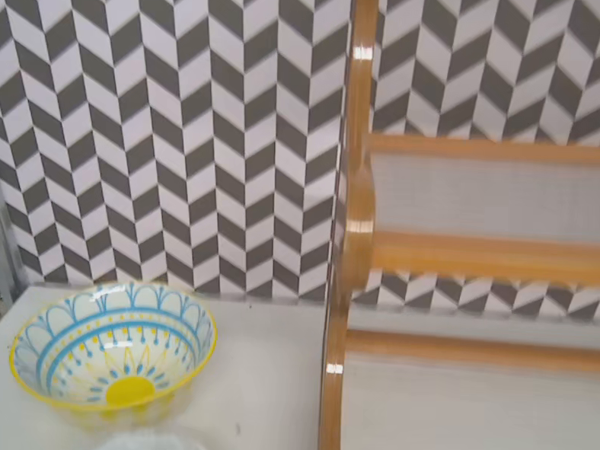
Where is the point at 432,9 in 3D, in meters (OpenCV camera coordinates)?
(0.091, -0.139, 0.399)

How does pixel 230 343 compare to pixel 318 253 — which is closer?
pixel 230 343

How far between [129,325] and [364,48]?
0.258m

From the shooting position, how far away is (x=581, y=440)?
0.318 m

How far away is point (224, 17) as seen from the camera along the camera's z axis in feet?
1.317

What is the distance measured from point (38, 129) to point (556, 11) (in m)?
0.413

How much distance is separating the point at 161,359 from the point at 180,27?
9.39 inches

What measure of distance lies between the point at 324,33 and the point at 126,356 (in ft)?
0.890

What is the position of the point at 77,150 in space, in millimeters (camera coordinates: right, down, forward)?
(-199, -60, 451)

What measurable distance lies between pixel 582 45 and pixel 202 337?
337 millimetres

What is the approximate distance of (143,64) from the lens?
1.373ft

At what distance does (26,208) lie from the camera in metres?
0.475

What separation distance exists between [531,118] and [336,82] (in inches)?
5.91

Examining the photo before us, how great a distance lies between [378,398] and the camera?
13.09 inches

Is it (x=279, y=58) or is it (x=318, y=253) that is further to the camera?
(x=318, y=253)

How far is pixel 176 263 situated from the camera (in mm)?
484

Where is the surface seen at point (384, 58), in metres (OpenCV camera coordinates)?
(0.061, -0.113, 0.412)

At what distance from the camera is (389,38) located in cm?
40.6

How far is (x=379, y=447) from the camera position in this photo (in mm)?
298

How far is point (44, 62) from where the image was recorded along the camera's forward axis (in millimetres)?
422
